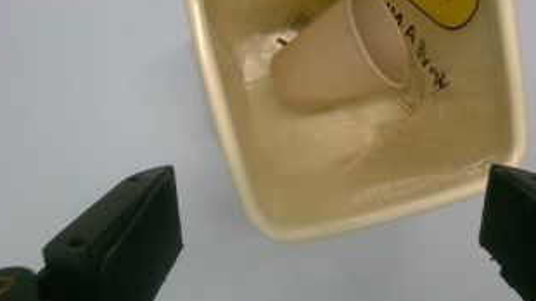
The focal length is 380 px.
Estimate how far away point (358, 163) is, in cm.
29.9
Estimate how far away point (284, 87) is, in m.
0.294
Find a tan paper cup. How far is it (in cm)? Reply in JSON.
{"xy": [317, 76], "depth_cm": 25.4}
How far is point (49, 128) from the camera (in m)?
0.304
